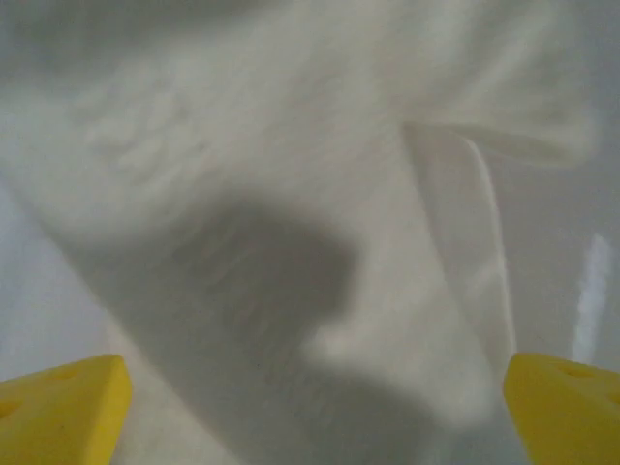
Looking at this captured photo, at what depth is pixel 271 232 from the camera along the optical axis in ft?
0.45

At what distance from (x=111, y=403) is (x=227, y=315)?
47mm

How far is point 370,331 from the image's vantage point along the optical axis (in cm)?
12.1

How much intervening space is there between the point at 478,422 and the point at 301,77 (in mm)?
135

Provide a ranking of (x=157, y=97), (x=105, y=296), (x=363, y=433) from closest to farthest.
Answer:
(x=363, y=433)
(x=105, y=296)
(x=157, y=97)

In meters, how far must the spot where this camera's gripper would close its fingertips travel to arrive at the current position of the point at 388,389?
0.03

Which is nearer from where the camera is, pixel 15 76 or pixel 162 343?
pixel 162 343

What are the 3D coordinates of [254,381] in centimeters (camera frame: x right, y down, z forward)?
(-1.8, 4.8, 12.2)

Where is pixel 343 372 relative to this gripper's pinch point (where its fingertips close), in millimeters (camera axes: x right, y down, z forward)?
(9, 9, 25)

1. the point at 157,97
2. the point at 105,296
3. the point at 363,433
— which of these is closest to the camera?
the point at 363,433

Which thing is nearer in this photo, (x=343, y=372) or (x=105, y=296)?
(x=343, y=372)

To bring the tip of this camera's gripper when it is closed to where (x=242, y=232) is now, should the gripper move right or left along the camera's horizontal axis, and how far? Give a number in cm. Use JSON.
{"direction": "left", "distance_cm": 2.6}

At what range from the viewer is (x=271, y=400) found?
11.9cm

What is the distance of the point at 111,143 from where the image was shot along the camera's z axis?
160mm

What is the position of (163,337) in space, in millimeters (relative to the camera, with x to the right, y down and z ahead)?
(-51, 36, 130)

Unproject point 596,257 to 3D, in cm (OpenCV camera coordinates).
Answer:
(8.8, 0.8, 11.6)

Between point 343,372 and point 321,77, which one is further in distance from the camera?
point 321,77

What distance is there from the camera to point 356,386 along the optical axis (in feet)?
0.38

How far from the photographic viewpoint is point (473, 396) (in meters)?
0.11

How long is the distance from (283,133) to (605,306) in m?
0.12

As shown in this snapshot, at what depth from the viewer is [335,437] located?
113mm

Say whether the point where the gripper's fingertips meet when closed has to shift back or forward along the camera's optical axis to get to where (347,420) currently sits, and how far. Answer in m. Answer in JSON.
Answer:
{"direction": "forward", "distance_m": 0.021}

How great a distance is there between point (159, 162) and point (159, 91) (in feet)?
0.11

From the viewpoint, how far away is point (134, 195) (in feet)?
0.49

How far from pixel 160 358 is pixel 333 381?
0.06 metres

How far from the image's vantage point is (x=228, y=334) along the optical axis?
12.8cm
